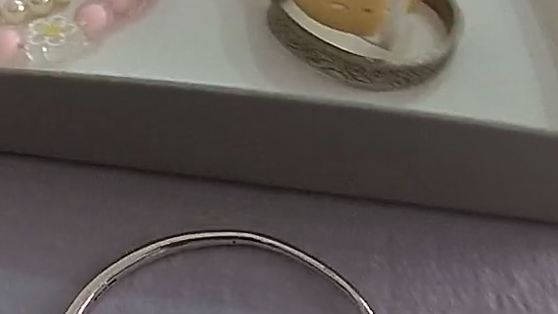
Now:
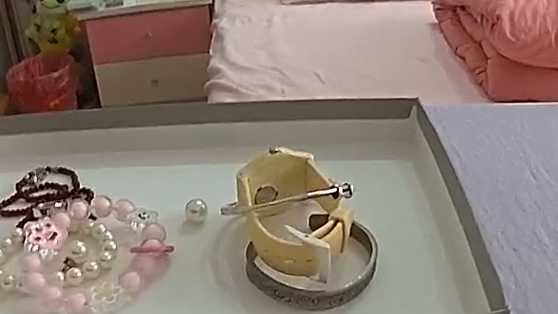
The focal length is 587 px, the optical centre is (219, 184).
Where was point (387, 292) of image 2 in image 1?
[474, 83]
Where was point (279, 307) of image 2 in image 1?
[314, 75]
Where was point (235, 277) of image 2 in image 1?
[251, 27]
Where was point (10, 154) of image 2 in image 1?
out of view
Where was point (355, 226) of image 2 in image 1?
out of view
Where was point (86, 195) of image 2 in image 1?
out of view
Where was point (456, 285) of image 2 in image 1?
out of view
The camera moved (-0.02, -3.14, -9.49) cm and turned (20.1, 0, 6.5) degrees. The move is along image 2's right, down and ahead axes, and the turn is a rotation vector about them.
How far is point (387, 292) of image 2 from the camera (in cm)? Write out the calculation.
In image 1: (474, 83)
Lens distortion: too large to triangulate
Estimated depth ≈ 27.0 cm
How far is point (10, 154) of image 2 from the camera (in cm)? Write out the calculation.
In image 1: out of view, so can't triangulate
Estimated depth ≈ 42.2 cm
